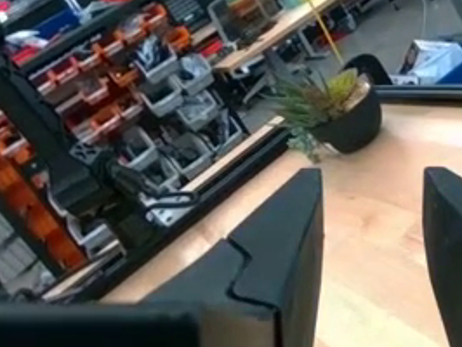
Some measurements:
The span of the small green potted plant at column 330, row 110 from edge to edge is 0.116 m.
The depth of the small green potted plant at column 330, row 110 is 0.675 m.
